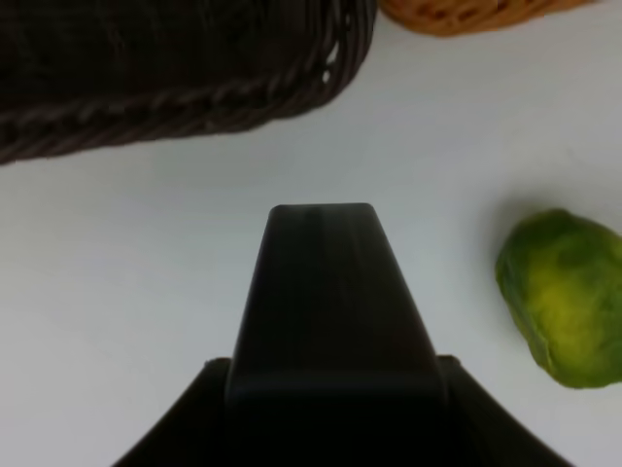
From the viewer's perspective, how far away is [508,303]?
277 millimetres

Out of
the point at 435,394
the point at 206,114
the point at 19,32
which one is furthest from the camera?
the point at 19,32

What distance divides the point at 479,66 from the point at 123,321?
19.6 cm

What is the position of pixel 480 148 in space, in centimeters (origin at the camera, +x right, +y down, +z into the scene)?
(7.3, -4.0, 26.5)

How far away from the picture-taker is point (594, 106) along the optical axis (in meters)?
0.268

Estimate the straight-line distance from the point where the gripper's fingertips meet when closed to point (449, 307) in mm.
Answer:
170

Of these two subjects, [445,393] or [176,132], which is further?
[176,132]

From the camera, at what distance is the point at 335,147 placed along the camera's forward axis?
0.261 metres

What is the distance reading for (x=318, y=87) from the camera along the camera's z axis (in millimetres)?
183

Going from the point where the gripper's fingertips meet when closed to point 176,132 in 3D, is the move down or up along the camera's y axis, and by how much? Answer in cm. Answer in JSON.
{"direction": "up", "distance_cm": 6.4}

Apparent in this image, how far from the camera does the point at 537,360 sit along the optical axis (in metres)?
0.269

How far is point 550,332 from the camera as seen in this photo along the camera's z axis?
253 millimetres

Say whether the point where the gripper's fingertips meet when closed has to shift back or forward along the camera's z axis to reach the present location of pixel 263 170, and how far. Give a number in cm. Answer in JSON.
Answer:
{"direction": "forward", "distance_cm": 13.8}

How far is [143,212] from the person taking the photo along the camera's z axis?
263 millimetres

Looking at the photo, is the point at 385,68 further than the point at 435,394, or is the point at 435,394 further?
the point at 385,68

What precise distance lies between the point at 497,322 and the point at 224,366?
0.204 m

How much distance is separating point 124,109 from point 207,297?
111 millimetres

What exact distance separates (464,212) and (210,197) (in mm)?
116

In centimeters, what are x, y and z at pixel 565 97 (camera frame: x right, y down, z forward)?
(11.0, -6.2, 26.4)

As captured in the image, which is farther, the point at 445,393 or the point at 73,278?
the point at 73,278

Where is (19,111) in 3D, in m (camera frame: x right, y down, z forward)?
(-0.093, -0.039, 0.186)

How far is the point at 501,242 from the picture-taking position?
10.95 inches

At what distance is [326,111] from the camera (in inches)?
10.10

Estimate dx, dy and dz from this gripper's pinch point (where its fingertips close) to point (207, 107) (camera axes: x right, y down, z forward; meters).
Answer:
(-0.039, -0.072, 0.066)

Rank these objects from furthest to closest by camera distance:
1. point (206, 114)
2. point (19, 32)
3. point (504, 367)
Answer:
1. point (504, 367)
2. point (19, 32)
3. point (206, 114)

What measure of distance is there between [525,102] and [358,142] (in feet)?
0.248

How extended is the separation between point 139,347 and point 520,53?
8.51 inches
